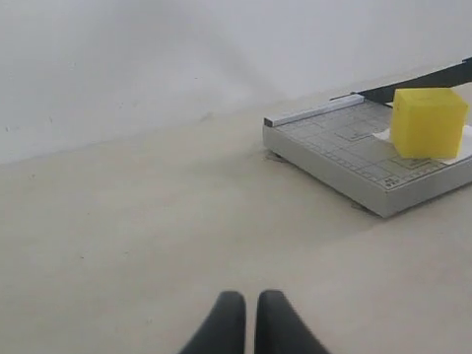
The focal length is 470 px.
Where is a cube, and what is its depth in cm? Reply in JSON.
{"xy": [429, 115], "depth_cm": 50.5}
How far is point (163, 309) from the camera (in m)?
0.391
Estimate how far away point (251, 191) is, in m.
0.550
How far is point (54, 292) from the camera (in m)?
0.411
